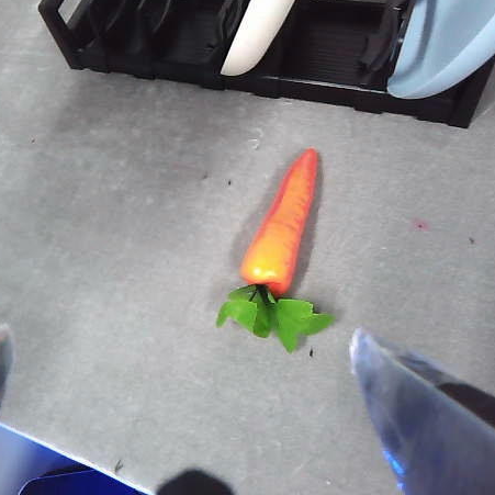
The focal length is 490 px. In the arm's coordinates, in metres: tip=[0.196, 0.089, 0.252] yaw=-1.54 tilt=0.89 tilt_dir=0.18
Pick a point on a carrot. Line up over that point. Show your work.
Carrot: at (282, 222)
Where the gripper would land: (244, 451)
Offset right in the image ≈ 0.039 m
Offset up in the image ≈ 0.159 m
Image right, in the arm's axes = (cos(yaw), sin(yaw)) = (cos(-1.54), sin(-1.54)) = (0.031, -1.000)
Image up, in the arm's axes = (-sin(yaw), cos(yaw)) = (1.000, 0.031)
Move = offset right * image right + offset up * image up = 0.039 * (0.031, -1.000) + 0.159 * (1.000, 0.031) = (0.160, -0.034) m
Goal = tip + move = (0.196, 0.089) + (0.160, -0.034) = (0.356, 0.055) m
Distance to move = sqrt(0.160^2 + (-0.034)^2) = 0.164 m
Lined up to begin with (within 0.02 m)? 0.164 >= 0.02, so no
